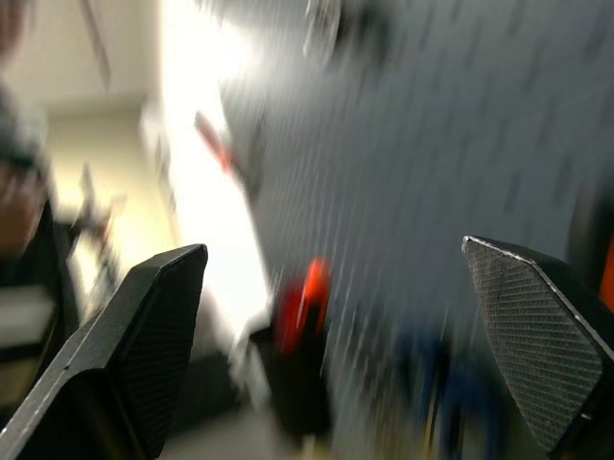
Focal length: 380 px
From where the picture was taken, pixel (265, 170) is about 55.8 cm away.
Of pixel (127, 402) and pixel (271, 156), the camera is closer to pixel (127, 402).
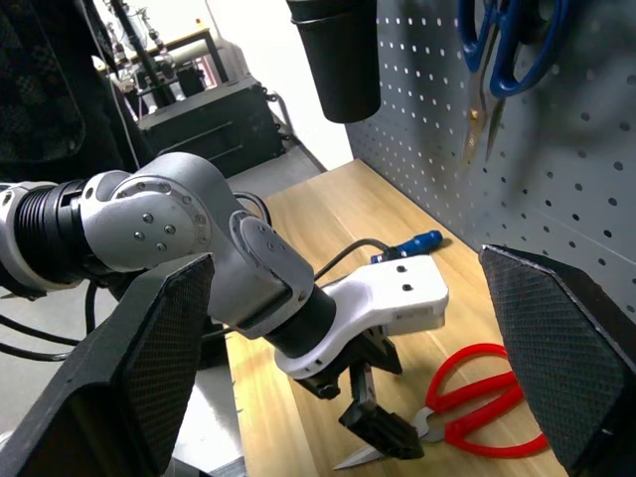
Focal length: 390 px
From where the picture was taken, pixel (238, 389) is about 38.8 cm away.
Of pixel (340, 312) and pixel (426, 439), the camera is closer to pixel (340, 312).
